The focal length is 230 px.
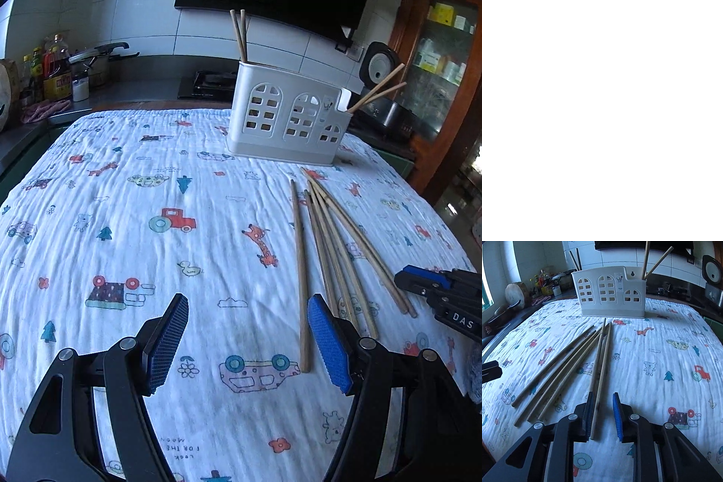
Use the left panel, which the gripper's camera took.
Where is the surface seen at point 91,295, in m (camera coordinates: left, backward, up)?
(0.119, -0.149, -0.043)

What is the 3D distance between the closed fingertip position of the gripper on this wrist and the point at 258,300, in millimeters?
49

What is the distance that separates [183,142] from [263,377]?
0.346m

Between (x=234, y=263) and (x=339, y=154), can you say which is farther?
(x=339, y=154)

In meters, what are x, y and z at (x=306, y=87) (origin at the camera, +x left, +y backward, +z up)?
(-0.089, -0.258, 0.214)

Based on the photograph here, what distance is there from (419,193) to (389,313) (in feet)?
3.610

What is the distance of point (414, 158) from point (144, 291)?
1.289m

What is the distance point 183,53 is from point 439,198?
62.87 inches

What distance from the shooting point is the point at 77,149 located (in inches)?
11.53

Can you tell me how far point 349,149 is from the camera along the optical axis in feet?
1.604

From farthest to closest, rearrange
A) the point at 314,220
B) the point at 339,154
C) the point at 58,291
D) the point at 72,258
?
1. the point at 339,154
2. the point at 314,220
3. the point at 72,258
4. the point at 58,291

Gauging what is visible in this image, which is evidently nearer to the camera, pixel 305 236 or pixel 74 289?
pixel 74 289

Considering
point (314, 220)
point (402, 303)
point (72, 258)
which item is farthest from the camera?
point (314, 220)

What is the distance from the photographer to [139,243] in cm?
19.3

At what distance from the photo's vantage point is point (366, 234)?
26.0 centimetres

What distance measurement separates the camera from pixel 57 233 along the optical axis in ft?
0.581

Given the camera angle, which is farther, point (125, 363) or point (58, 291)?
point (58, 291)

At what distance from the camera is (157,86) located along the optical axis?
0.696 meters

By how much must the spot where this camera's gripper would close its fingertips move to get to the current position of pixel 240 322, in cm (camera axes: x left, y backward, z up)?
(0.5, -3.2, -2.6)

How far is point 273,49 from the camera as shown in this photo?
84.7cm

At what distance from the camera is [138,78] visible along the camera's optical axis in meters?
0.799

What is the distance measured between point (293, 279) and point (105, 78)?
1091 millimetres

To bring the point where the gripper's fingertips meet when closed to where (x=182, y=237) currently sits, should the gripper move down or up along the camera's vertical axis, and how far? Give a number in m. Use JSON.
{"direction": "up", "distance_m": 0.037}

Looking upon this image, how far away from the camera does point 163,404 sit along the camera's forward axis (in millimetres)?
111

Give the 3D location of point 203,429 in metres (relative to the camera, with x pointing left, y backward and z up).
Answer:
(0.025, -0.105, -0.117)

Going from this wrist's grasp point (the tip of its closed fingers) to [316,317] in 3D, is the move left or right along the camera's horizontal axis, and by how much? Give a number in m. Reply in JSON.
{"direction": "right", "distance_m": 0.033}

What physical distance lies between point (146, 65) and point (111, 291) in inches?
44.29
